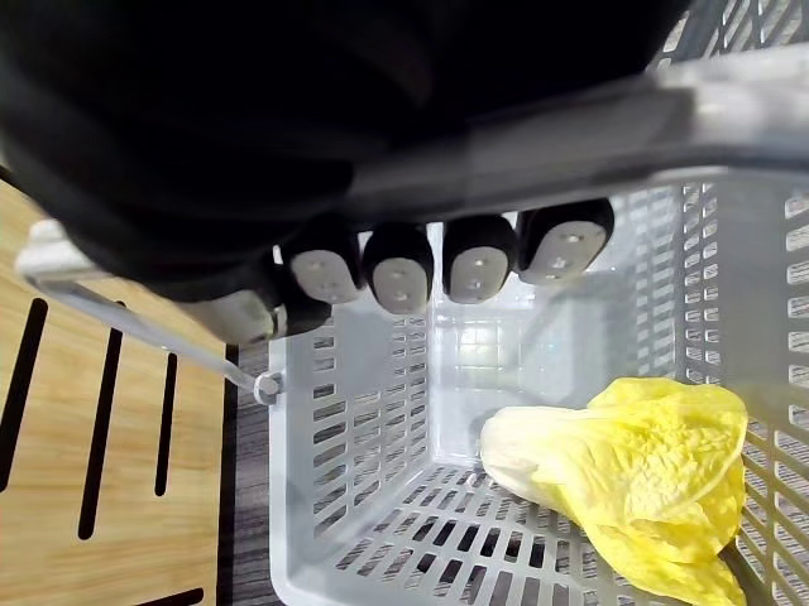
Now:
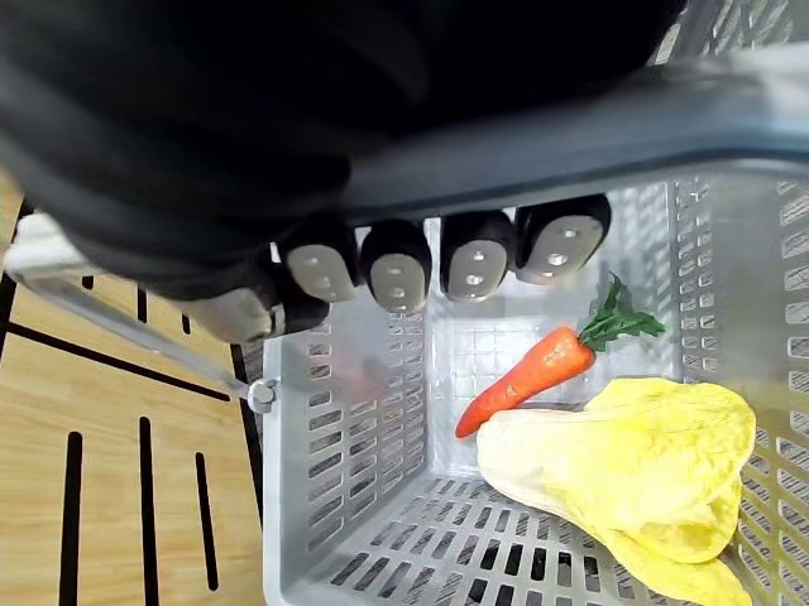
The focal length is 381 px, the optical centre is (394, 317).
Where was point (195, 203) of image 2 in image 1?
on the gripper
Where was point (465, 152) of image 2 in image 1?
moved
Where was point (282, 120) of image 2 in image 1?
on the gripper
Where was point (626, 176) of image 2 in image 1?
on the gripper
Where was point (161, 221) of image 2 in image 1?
on the gripper
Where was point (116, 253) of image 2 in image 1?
on the gripper
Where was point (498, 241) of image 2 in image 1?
on the gripper
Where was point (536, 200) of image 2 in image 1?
on the gripper
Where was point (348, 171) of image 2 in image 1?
on the gripper
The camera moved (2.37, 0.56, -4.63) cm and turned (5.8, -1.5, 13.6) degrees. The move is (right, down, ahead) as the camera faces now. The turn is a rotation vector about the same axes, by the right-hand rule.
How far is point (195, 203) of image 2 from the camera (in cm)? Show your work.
In image 1: it moves with the camera, so can't triangulate
Depth ~ 5.5 cm
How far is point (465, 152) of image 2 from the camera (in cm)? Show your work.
In image 1: it moved, so can't triangulate
Depth ~ 6.3 cm
